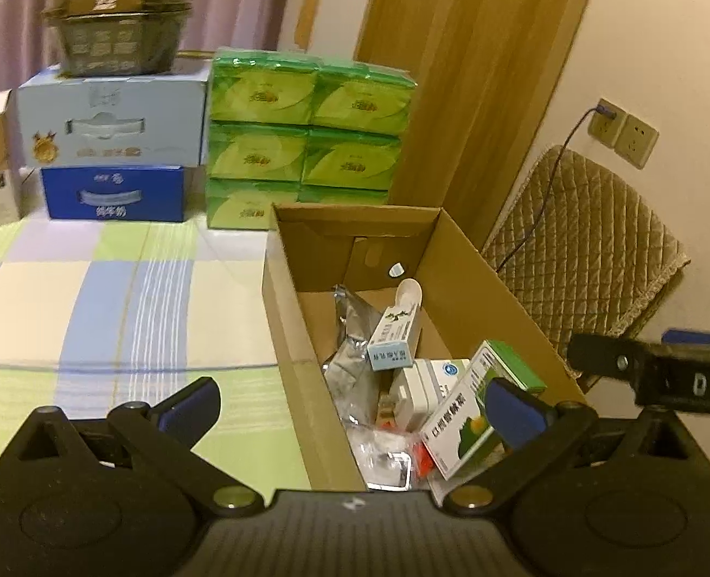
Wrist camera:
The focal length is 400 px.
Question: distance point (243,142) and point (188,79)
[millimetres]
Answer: 115 millimetres

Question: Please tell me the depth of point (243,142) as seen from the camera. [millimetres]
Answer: 494 millimetres

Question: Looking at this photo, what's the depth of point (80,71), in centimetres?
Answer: 40.0 centimetres

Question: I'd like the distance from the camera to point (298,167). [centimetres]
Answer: 52.8 centimetres

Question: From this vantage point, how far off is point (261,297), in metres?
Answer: 0.483 metres

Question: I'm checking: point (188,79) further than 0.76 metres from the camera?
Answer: no

